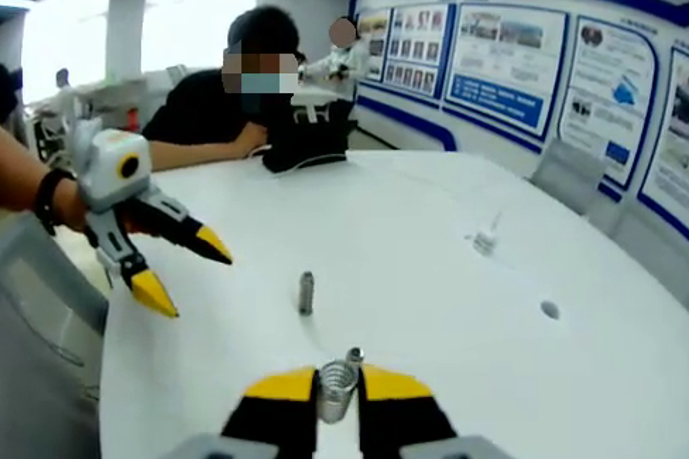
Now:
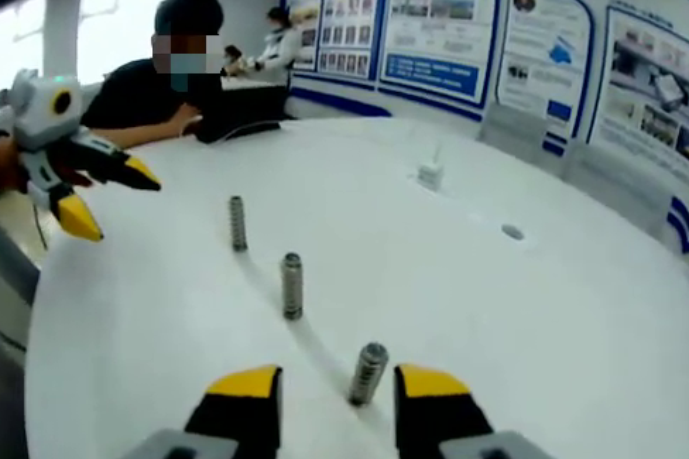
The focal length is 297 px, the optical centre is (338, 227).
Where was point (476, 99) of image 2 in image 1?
[538, 131]
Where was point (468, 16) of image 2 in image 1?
[536, 44]
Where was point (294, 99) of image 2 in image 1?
[359, 108]
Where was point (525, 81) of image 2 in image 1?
[587, 118]
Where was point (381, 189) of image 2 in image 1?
[438, 251]
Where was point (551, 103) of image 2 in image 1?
[610, 145]
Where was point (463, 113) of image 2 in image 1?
[524, 144]
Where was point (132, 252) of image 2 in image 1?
[201, 297]
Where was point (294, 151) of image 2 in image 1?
[358, 190]
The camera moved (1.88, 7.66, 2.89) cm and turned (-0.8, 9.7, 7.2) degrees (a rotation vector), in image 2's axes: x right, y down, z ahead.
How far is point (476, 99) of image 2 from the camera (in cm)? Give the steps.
Same point in image 1: (538, 131)
Lens distortion: too large to triangulate
Depth ≈ 194.8 cm
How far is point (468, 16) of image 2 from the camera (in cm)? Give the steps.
Same point in image 1: (536, 44)
Lens distortion: too large to triangulate
Depth ≈ 171.0 cm
